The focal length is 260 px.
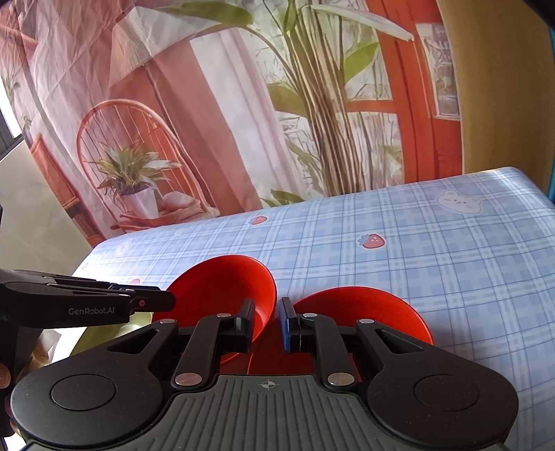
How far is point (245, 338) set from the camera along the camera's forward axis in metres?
0.094

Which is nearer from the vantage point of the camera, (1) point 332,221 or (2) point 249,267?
(2) point 249,267

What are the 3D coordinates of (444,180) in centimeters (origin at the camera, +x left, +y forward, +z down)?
(-27.1, 31.8, -9.1)

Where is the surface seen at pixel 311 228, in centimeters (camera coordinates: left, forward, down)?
(-6.1, 34.2, -1.8)

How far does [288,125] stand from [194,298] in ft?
1.059

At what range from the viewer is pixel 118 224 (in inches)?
30.51

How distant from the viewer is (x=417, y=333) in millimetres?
135

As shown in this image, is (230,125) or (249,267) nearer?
(249,267)

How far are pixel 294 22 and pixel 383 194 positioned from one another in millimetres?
291

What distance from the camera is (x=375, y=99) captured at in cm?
32.2

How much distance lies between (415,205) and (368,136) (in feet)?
0.466

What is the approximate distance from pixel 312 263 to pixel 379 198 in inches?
5.72

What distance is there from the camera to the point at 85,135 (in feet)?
1.756

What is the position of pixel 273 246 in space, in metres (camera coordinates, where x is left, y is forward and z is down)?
(-0.010, 0.340, 0.007)

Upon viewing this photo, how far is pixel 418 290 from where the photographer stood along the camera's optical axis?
0.678 ft

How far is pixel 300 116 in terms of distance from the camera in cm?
38.9

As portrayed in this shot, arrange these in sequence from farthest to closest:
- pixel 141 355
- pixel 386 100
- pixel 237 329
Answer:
pixel 386 100 > pixel 237 329 > pixel 141 355

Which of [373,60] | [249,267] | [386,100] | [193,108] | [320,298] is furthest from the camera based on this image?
[193,108]

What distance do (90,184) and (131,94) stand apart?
393 millimetres

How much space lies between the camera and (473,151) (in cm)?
30.0

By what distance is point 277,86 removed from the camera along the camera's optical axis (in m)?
0.364

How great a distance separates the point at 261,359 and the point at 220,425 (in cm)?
12.0

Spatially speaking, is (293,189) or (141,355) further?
(293,189)
